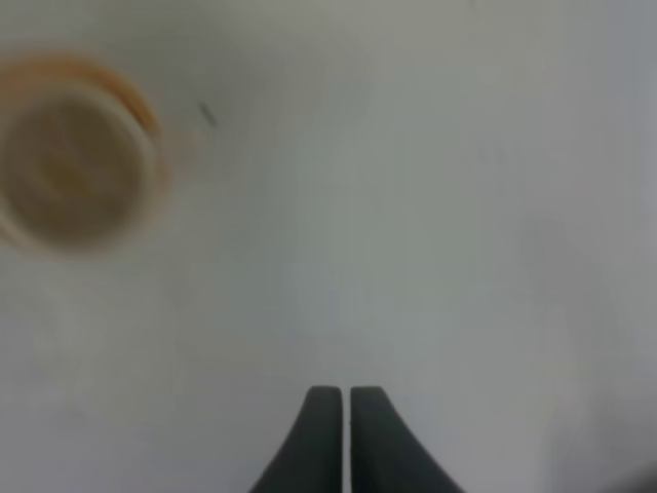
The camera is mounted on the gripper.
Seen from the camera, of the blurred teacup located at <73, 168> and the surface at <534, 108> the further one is the surface at <534, 108>.
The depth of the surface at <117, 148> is 9.7 inches.
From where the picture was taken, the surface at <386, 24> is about 11.0 inches away.
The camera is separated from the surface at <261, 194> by 10.8 inches.
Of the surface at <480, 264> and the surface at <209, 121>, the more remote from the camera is the surface at <480, 264>.
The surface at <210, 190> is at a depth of 10.5 inches.
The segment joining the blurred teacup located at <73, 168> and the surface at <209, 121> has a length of 2.2 inches.
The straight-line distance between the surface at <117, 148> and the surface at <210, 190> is 1.6 inches.
